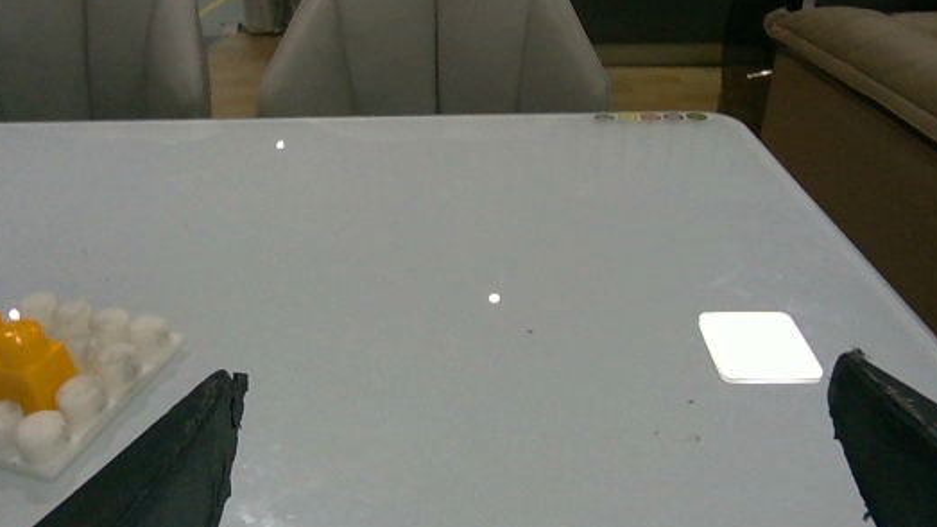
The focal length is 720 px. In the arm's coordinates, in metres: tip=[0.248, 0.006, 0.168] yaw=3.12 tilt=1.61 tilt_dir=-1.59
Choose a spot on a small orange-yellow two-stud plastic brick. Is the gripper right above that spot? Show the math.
Small orange-yellow two-stud plastic brick: pixel (2, 361)
Where the gripper would land: below the image
Error right in the image ≈ -0.274 m
Error up in the image ≈ 0.248 m
Image right, in the arm's axes = (cos(yaw), sin(yaw)) = (cos(3.12), sin(3.12)) = (-1.000, 0.022)
Image up, in the arm's axes = (-sin(yaw), cos(yaw)) = (-0.022, -1.000)
Move = error right · image right + error up · image up = -0.274 · (-1.000, 0.022) + 0.248 · (-0.022, -1.000) = (0.269, -0.254) m
Target = tip + move = (0.248, 0.006) + (0.269, -0.254) = (0.517, -0.248) m
Length of the move = √(0.269² + (-0.254)²) = 0.370 m
Lined up (within 0.02 m)? 0.370 ≥ 0.02, so no
